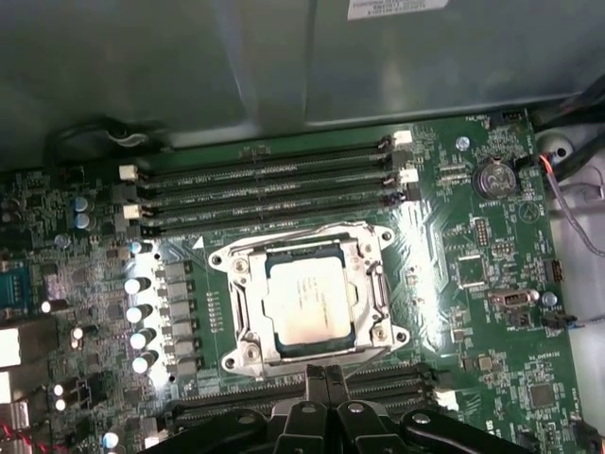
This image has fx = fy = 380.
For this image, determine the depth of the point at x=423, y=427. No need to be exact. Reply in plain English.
I'd say 100 mm.
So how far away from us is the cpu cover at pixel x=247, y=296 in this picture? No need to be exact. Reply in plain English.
198 mm or so.
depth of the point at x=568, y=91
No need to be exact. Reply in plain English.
Depth: 206 mm.
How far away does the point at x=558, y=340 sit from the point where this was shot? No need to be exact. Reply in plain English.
Roughly 210 mm.
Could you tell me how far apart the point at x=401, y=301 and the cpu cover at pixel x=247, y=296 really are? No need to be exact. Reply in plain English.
~85 mm
